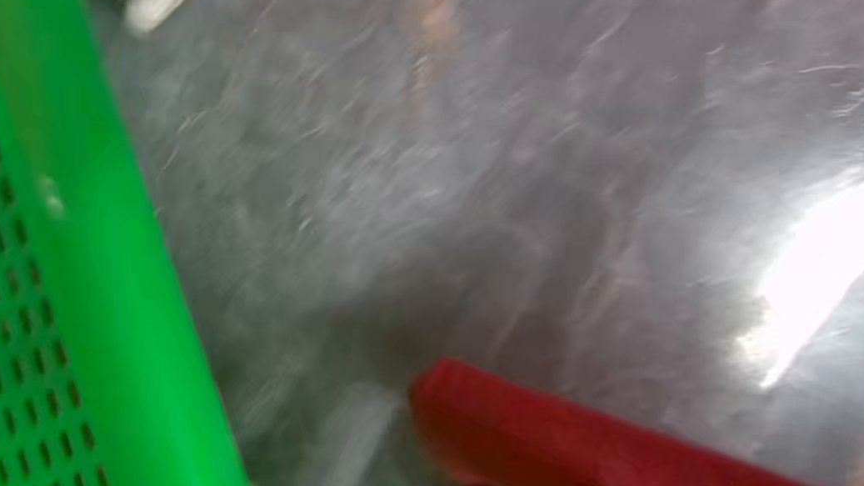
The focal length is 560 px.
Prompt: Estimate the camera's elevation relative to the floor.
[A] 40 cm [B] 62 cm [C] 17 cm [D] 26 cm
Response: C

